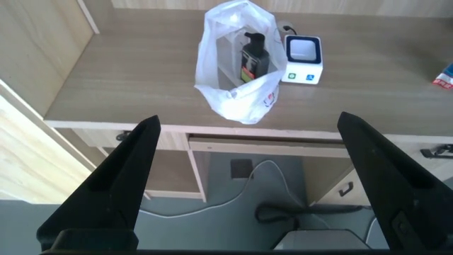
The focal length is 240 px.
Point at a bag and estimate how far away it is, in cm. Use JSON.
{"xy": [241, 101], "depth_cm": 44.1}
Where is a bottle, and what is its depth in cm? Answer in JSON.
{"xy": [255, 55], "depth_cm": 50.4}
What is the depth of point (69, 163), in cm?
69.3
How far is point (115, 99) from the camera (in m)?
0.56
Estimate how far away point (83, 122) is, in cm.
52.6
